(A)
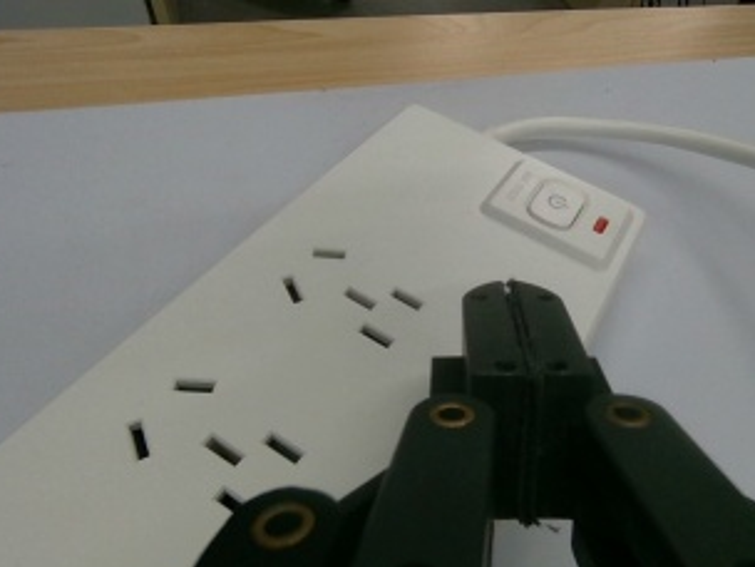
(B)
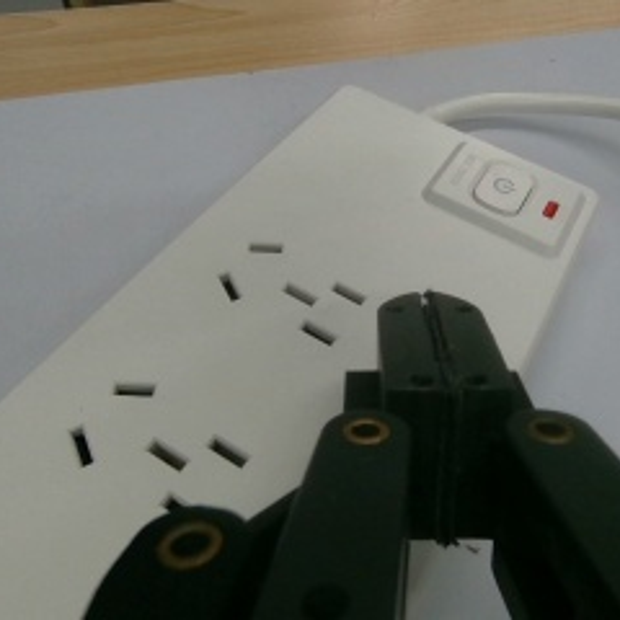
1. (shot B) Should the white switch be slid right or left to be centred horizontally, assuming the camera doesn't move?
left
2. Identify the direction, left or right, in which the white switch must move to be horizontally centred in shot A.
left
